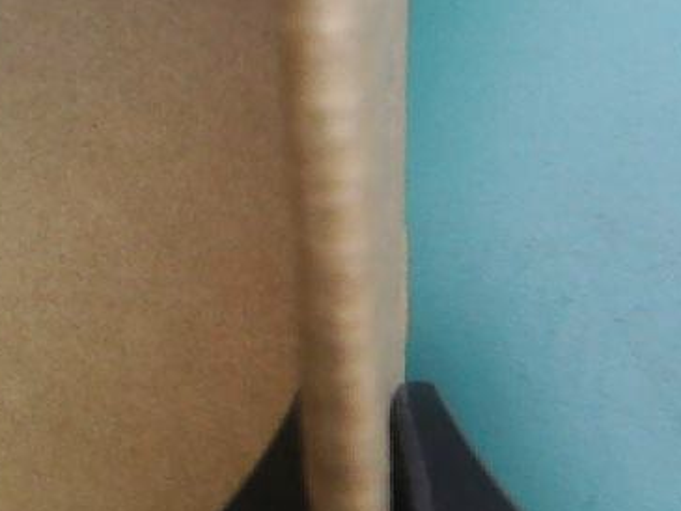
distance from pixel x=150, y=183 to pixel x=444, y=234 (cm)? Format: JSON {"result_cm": 25.7}
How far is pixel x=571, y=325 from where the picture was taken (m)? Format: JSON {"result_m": 0.390}
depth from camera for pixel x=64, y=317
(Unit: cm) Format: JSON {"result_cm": 17.6}
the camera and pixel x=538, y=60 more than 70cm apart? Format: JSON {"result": false}
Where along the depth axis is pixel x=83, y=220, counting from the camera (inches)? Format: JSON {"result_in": 6.7}
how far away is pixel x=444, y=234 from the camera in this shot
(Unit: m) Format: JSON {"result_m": 0.410}
